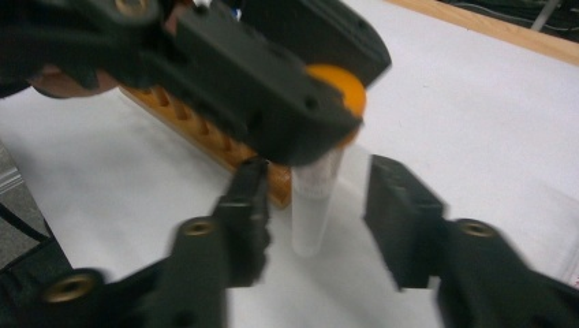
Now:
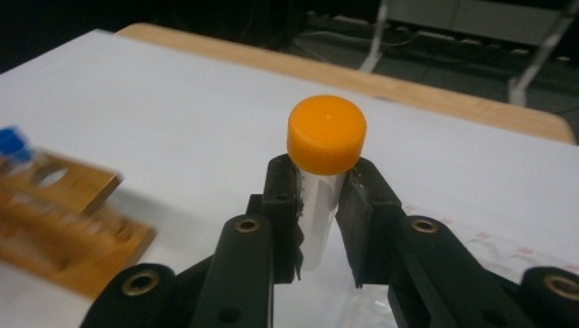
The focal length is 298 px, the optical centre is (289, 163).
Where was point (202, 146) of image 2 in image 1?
[375, 86]
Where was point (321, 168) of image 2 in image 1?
moved
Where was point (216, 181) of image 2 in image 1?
[391, 122]
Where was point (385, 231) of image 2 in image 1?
on the gripper
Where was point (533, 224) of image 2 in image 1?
out of view
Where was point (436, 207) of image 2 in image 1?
out of view
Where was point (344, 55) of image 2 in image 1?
hidden
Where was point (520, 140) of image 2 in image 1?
out of view
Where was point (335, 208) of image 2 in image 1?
on the gripper
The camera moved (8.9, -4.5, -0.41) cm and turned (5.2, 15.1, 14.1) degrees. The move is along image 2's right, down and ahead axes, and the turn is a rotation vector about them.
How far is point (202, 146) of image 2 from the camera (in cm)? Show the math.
In image 1: (375, 86)
Lens distortion: small
With the camera's turn undone = (375, 86) rotated by (-5.2, -15.1, -14.1) degrees = (277, 108)
Parallax in x = 277 - 202 = 75 px
Pixels from centre = 277 - 289 = -12 px
Depth = (focal length × move right - pixels from centre × move ahead) / parallax = (298 × 8.9 - (-12) × (-0.41)) / 75 = (2652.2 - 4.92) / 75 = 2647.28 / 75 = 35.3 cm
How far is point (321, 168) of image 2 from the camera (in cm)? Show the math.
In image 1: it moved, so can't triangulate
Depth ≈ 6.5 cm
